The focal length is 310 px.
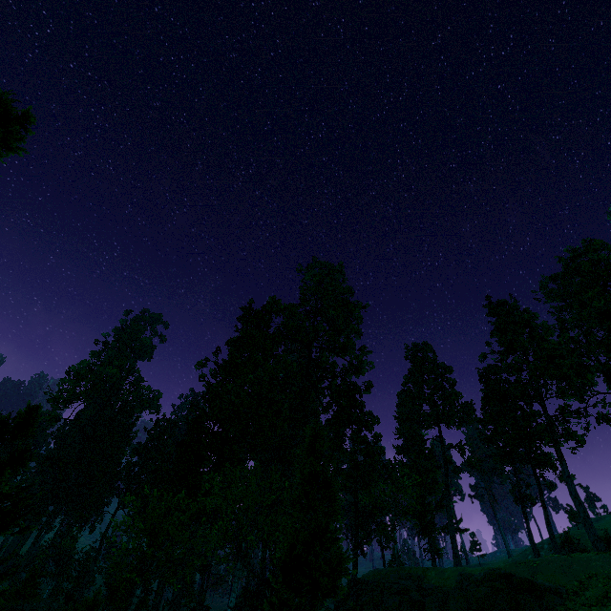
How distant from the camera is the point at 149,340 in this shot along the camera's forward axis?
73.8 meters

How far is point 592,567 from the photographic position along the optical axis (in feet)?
75.6

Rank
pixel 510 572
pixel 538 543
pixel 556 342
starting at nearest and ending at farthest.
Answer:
pixel 510 572 → pixel 556 342 → pixel 538 543

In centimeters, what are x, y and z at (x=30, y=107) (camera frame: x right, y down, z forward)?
(-1337, -962, 1483)

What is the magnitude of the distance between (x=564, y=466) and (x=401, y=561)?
47.0 m

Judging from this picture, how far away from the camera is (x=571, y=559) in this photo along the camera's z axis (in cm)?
2433

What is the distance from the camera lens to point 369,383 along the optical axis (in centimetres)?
4397

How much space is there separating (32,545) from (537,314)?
77.2 m

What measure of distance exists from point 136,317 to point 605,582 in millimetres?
85356

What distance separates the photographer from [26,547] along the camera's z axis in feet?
251

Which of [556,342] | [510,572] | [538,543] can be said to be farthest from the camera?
[538,543]

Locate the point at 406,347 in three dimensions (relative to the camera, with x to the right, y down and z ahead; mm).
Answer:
(17628, 7435, 53469)

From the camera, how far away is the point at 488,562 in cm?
6812

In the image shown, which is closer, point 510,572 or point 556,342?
point 510,572

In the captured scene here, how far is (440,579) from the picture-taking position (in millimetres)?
31609

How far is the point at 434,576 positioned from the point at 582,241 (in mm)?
46714

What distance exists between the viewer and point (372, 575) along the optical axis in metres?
38.2

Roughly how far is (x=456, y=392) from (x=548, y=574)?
22.3 m

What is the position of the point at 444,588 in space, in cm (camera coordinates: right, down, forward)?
(1366, 2784, 3005)

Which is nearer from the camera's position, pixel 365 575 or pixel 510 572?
pixel 510 572

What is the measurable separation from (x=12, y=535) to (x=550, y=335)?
2119 inches

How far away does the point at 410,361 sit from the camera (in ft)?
164
